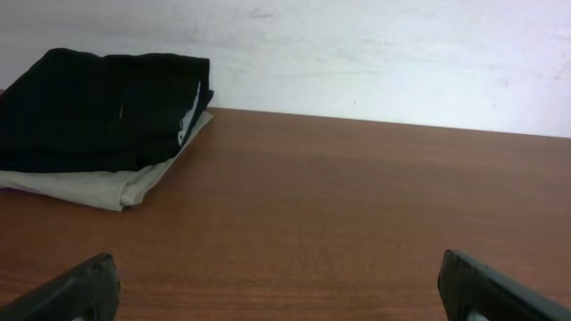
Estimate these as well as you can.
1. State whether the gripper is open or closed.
The gripper is open, with its two fingers far apart.
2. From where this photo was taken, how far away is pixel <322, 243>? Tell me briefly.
The camera's distance to pixel <322, 243> comes out to 0.35 m.
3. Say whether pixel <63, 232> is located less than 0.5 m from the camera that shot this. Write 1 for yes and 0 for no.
1
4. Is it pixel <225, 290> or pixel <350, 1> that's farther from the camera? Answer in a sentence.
Of pixel <225, 290> and pixel <350, 1>, the camera is farther from pixel <350, 1>.
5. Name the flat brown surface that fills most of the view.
A wooden tabletop
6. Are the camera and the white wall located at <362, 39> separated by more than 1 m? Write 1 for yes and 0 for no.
0
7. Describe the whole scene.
A brown wooden tabletop stands against a white wall. On the left, a folded black cloth lies on top of a folded beige one, and the rest of the tabletop in view is bare. The dark tips of a gripper show at the lower left and lower right corners.
